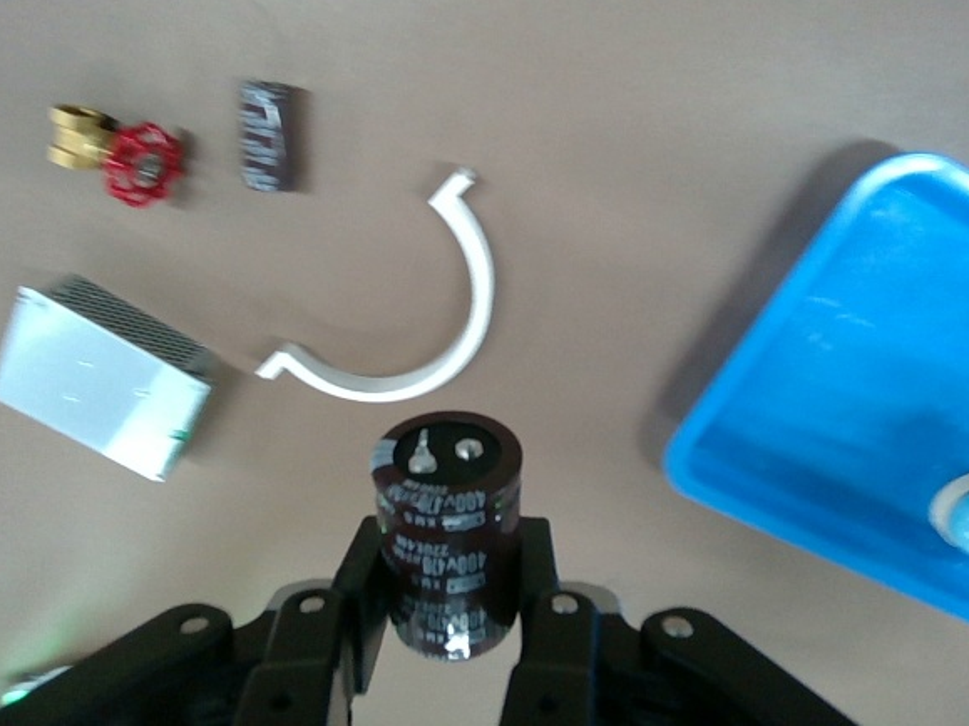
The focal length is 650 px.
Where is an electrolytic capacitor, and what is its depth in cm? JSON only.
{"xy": [444, 531], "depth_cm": 12.1}
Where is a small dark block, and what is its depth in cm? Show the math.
Pixel: (266, 136)
Endpoints: (271, 82), (271, 191)
Size in pixels = 191 − 82 = 109 px
Physical size ≈ 6.2 cm
Depth = focal length × physical size ÷ size in pixels = 650 × 6.2 ÷ 109 = 37.0 cm
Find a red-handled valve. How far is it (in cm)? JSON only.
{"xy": [121, 159], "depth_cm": 37.0}
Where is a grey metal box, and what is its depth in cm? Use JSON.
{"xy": [101, 377], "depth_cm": 43.6}
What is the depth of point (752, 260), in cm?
41.8
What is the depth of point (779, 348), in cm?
43.8
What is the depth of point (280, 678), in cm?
9.0
